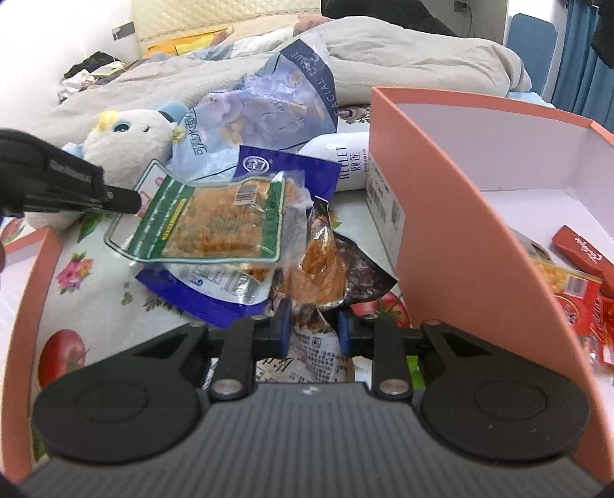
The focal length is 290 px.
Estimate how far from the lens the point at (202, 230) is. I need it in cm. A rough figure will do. Looks like 21cm.
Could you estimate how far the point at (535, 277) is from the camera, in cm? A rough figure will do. 6cm or so.
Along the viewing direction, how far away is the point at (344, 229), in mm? About 255mm.
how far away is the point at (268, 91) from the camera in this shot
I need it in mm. Roughly 291mm.
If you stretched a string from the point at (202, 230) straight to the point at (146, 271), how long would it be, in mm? Somewhere around 60mm.
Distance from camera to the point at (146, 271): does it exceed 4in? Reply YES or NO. YES
